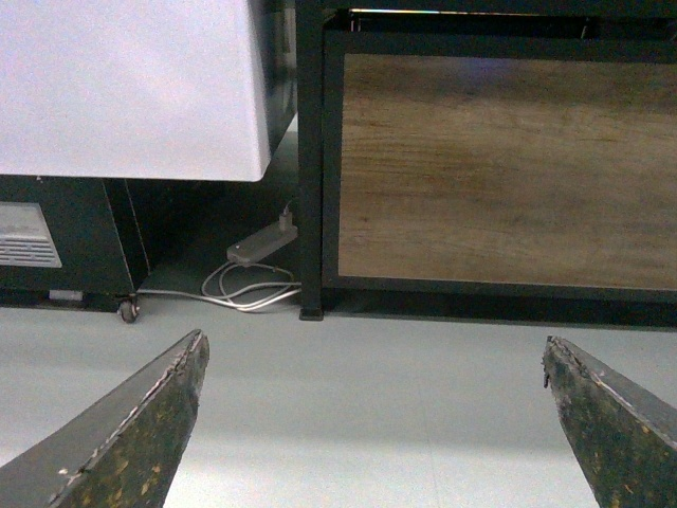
[request] Is pixel <573, 351> or is pixel <406, 261> the farther one from the camera? Tell me briefly.
[reply] Pixel <406, 261> is further.
[request] Say the depth of pixel <146, 309>. Tell me briefly.
[reply] Somewhere near 926 millimetres.
[request] Check whether the distance from the camera to pixel <308, 283> exceeds 600 millimetres. Answer yes or no.
[reply] yes
[request] Checking: how far is pixel <307, 102> from my camera right now? Tell me briefly.
[reply] Its depth is about 671 millimetres.
[request] Tell me the distance from the camera to pixel <587, 111>. Tell me briefly.
[reply] Looks like 658 millimetres.
[request] How far off is pixel <362, 221> from whoever took this picture? Tell me briefly.
[reply] The depth is 787 millimetres.
[request] How far is pixel <362, 221> away from pixel <587, 111>? Tell me briefly.
[reply] That's roughly 405 millimetres.
